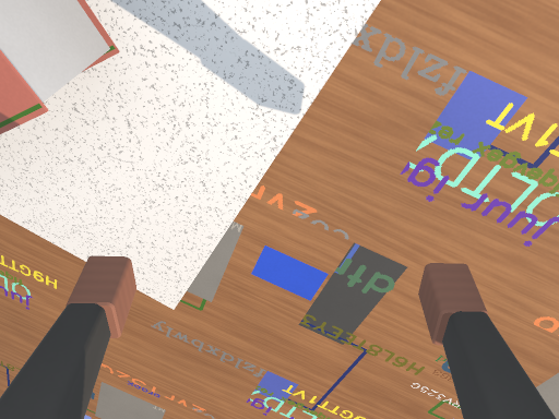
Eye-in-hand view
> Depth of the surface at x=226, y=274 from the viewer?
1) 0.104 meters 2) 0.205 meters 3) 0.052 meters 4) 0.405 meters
2) 0.205 meters
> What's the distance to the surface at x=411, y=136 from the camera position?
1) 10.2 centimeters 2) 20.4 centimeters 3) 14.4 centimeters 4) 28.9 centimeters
3) 14.4 centimeters
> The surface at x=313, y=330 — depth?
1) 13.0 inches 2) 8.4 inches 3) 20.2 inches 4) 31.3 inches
2) 8.4 inches
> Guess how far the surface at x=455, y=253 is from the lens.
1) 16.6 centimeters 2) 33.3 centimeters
1) 16.6 centimeters
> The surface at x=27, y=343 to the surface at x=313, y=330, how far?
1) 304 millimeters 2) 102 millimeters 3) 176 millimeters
3) 176 millimeters
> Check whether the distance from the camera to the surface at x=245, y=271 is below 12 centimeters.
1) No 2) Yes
1) No
